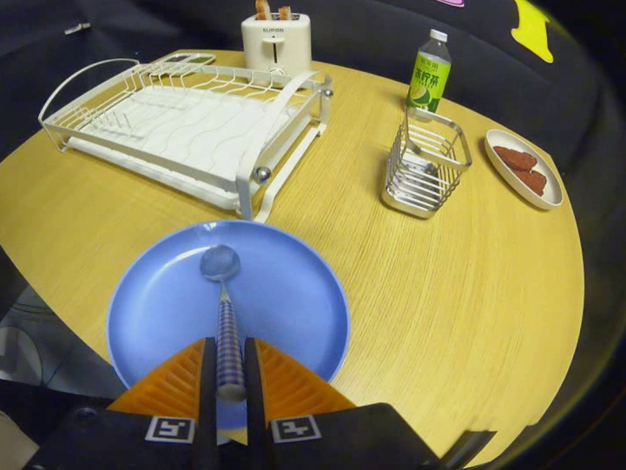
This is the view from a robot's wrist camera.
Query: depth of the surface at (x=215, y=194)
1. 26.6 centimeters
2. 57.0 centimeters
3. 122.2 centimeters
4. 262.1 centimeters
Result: 1. 26.6 centimeters
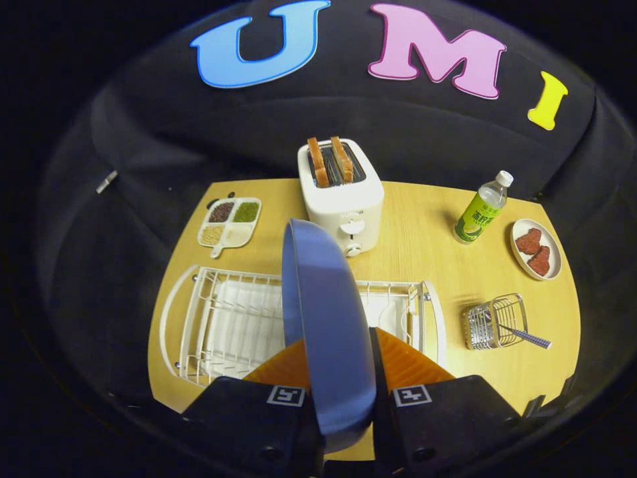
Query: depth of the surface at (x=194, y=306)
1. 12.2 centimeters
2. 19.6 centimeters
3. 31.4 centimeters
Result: 3. 31.4 centimeters
